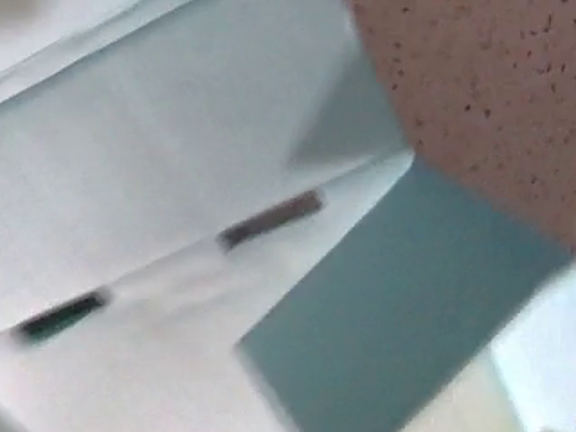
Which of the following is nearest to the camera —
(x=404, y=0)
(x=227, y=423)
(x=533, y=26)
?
(x=227, y=423)

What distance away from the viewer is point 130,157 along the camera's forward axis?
0.128 meters

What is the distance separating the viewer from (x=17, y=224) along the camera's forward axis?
0.427 ft

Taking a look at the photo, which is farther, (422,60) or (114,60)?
(422,60)

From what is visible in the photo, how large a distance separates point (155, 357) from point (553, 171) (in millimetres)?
162

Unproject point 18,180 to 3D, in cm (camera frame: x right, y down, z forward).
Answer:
(-5.0, -0.7, 12.8)

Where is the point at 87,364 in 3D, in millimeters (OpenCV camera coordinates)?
(-42, 31, 145)

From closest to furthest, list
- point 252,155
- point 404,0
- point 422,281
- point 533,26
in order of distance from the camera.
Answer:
point 422,281 < point 252,155 < point 404,0 < point 533,26

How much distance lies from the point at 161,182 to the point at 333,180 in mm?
33

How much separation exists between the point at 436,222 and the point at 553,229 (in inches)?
6.09

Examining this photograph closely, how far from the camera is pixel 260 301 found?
0.146 m

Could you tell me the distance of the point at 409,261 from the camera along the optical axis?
112mm

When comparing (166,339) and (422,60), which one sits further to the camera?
(422,60)

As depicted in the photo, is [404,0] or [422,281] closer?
[422,281]

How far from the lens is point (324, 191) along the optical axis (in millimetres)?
135

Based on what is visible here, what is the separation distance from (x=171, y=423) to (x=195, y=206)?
0.186 feet

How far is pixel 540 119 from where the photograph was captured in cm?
23.9

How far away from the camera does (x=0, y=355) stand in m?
0.140

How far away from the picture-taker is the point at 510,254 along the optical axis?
102mm

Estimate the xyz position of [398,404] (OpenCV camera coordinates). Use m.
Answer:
(0.015, 0.025, 0.096)

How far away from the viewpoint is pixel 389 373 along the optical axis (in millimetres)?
100

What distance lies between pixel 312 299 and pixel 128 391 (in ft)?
0.183
